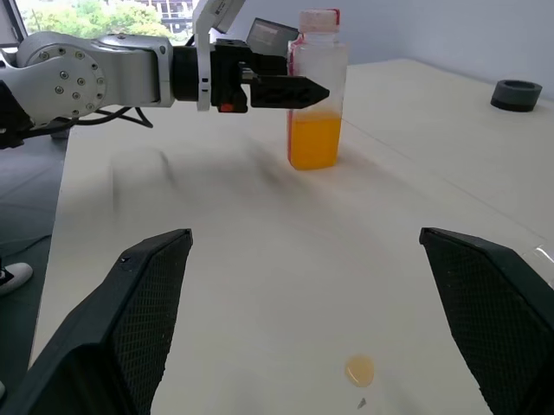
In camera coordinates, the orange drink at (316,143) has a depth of 37.8 cm.
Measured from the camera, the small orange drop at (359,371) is 19.6 cm away.
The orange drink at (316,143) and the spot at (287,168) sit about 4.4 cm from each other.
